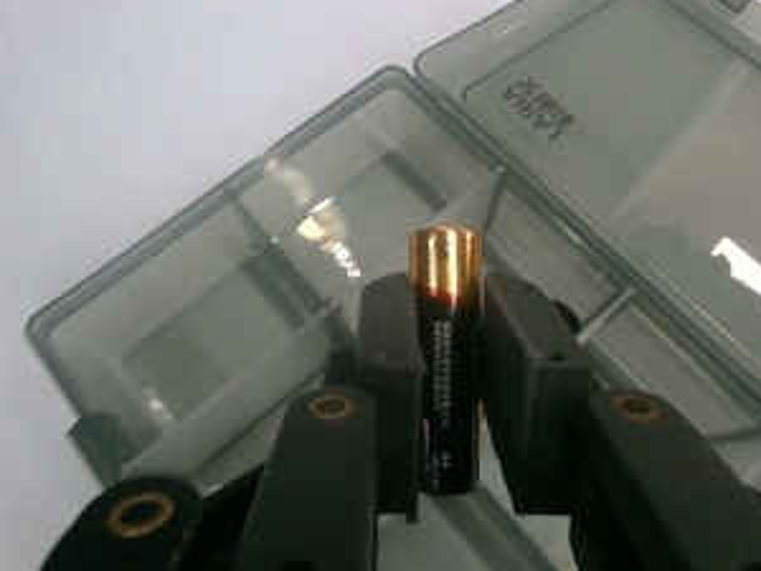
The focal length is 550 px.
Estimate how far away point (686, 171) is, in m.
0.199
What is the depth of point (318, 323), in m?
0.143
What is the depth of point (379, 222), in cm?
19.6
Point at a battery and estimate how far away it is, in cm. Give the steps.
Location: (445, 247)
Opposite edges: (445, 227), (445, 493)
Size in the image = 493 − 227 = 266 px
Physical size ≈ 4.7 cm
Distance = focal length × physical size ÷ size in the image = 550 × 4.7 ÷ 266 = 9.7 cm
